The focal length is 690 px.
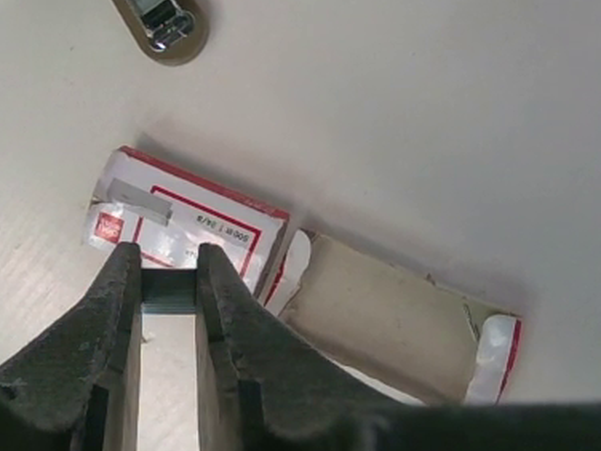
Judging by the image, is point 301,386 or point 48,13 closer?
point 301,386

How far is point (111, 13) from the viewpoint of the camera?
0.258m

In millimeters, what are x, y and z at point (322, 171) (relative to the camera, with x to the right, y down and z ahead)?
(7, -19, 251)

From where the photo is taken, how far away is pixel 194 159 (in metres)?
0.255

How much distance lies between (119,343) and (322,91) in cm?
17.5

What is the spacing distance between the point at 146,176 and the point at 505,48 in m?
0.131

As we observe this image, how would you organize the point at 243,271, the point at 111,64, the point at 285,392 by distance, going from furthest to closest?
1. the point at 111,64
2. the point at 243,271
3. the point at 285,392

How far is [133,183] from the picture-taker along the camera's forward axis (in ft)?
0.787

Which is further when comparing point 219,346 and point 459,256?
point 459,256

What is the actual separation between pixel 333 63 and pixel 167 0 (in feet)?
0.210

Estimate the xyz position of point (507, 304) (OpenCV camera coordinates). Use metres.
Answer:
(0.067, 0.026, 0.245)

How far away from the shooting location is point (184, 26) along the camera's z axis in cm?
24.3

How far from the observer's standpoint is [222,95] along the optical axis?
25.4 centimetres

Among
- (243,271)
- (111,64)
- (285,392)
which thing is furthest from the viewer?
(111,64)

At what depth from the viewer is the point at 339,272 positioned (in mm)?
248

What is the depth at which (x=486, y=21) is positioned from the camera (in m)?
0.245

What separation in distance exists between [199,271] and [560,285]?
0.157 meters

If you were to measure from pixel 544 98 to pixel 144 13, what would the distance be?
0.460ft

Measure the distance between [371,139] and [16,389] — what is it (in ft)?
0.629

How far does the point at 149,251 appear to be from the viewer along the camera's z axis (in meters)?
0.241

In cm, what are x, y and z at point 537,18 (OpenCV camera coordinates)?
(7.8, -7.0, 24.3)

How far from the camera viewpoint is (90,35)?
25.9 cm

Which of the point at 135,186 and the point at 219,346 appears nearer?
the point at 219,346
